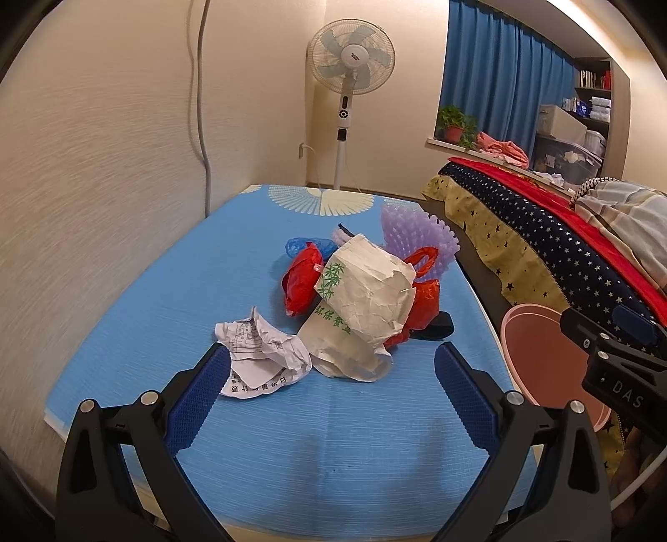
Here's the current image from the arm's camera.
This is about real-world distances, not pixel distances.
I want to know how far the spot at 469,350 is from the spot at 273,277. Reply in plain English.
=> Taking depth into account, the spot at 469,350 and the spot at 273,277 are 25.8 centimeters apart.
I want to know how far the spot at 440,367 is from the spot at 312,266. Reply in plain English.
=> Taking depth into account, the spot at 440,367 and the spot at 312,266 are 17.6 centimeters apart.
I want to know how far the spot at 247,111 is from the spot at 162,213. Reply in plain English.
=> Taking depth into account, the spot at 247,111 and the spot at 162,213 are 36.8 centimeters apart.
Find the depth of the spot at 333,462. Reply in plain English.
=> The camera sees the spot at 333,462 at a depth of 15.0 centimeters.
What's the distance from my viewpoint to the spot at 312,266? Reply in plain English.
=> In camera coordinates, the spot at 312,266 has a depth of 25.6 centimeters.
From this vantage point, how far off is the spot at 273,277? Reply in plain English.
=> From where the picture was taken, the spot at 273,277 is about 33.1 centimeters away.
